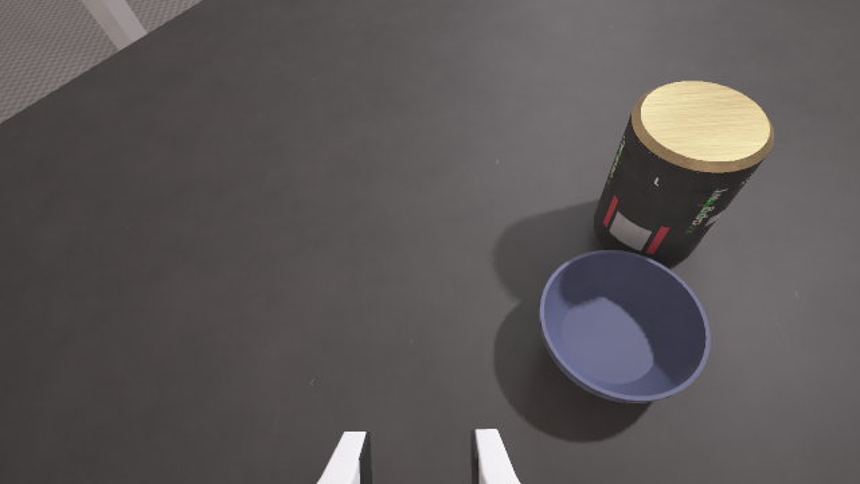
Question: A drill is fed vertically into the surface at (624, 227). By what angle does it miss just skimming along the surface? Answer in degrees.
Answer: approximately 0 deg

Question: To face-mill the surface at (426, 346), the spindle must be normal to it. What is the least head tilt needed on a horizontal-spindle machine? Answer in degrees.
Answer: approximately 90 deg

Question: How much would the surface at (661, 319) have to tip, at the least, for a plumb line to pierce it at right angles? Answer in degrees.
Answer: approximately 49 deg

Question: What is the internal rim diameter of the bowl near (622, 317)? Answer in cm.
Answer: approximately 9.1 centimeters

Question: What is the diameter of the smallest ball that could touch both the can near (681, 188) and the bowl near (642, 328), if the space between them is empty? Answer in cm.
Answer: approximately 1.4 centimeters

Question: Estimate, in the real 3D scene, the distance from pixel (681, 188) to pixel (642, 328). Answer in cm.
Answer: approximately 9.9 centimeters

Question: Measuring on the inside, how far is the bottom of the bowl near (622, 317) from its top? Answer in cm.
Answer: approximately 3.3 centimeters

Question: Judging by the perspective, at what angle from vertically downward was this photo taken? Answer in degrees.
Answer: approximately 34 deg

